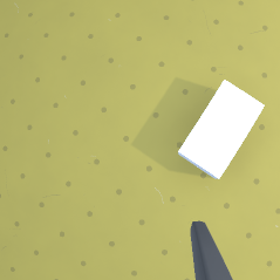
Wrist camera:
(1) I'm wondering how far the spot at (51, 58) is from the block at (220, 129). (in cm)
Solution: 21 cm
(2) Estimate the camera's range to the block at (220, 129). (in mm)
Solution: 294 mm
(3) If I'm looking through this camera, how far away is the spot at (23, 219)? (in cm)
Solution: 35 cm
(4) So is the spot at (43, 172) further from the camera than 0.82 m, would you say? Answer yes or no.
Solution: No
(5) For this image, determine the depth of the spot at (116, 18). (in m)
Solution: 0.36 m
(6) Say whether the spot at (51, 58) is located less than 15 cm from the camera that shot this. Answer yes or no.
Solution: No
